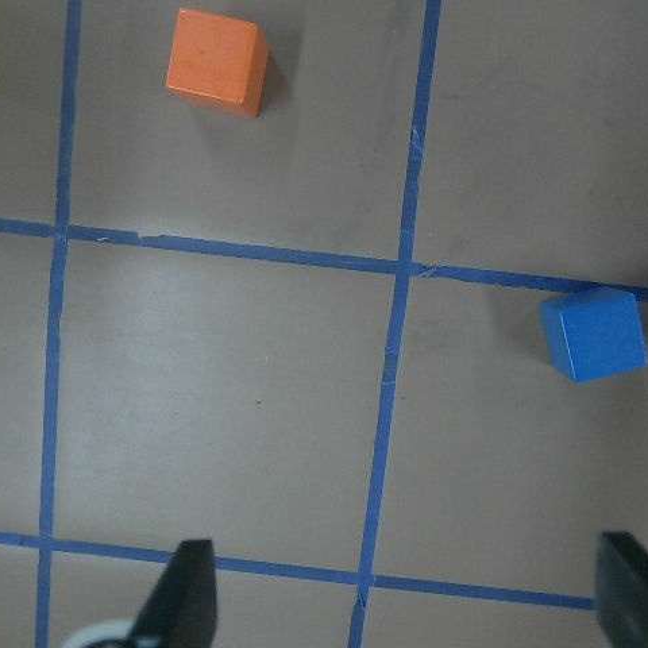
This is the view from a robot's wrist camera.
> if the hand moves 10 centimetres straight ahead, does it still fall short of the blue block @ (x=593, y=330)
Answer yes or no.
yes
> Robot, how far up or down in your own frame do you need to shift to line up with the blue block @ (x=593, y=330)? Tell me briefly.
Should be 3.2 centimetres up.
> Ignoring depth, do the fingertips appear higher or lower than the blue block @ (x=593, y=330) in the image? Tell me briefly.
In the image, the fingertips appear lower than the blue block @ (x=593, y=330).
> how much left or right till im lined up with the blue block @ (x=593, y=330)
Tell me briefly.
That's 13.8 centimetres right.
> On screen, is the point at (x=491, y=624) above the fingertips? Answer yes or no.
No.
